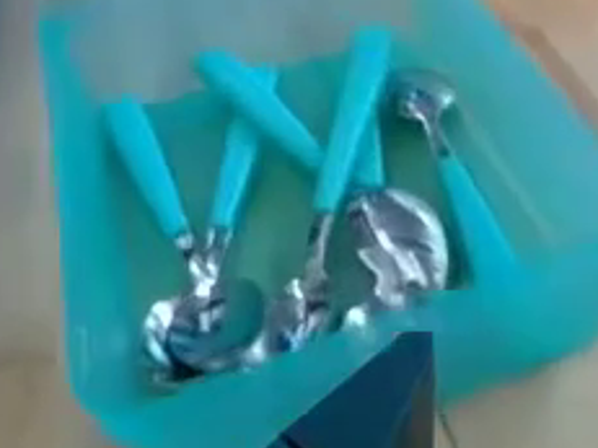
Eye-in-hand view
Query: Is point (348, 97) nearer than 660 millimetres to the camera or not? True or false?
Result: True.
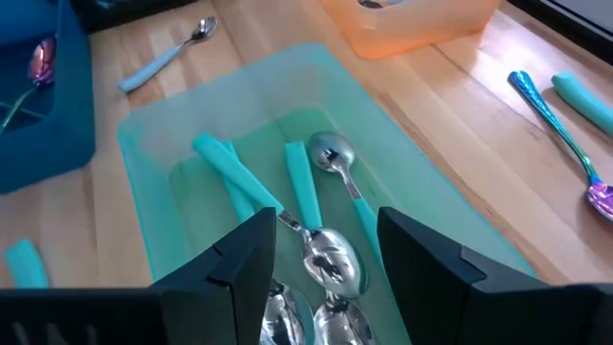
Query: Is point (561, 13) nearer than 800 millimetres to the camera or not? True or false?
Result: True.
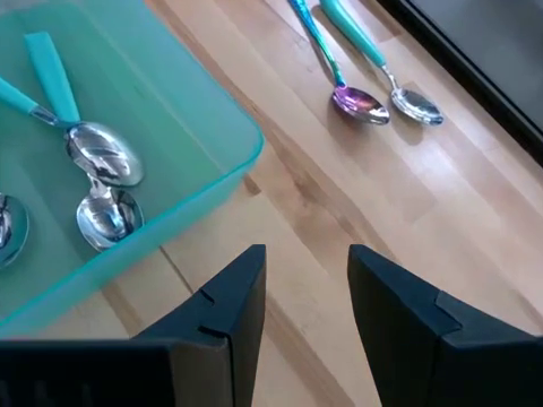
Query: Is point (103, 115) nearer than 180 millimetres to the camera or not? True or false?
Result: False.
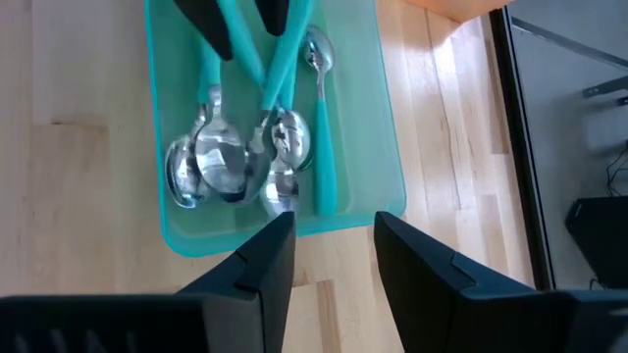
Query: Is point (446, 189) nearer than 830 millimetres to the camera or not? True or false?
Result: True.
